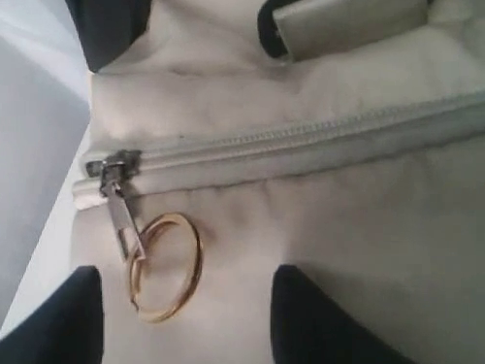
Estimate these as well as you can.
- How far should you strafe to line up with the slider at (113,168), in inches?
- left: 0.9 in
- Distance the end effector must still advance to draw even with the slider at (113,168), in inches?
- approx. 1.4 in
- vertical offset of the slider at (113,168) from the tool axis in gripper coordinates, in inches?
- up: 0.9 in
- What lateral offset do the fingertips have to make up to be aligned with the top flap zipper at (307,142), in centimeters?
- right: 3.1 cm
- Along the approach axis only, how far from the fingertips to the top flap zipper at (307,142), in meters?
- approx. 0.016 m
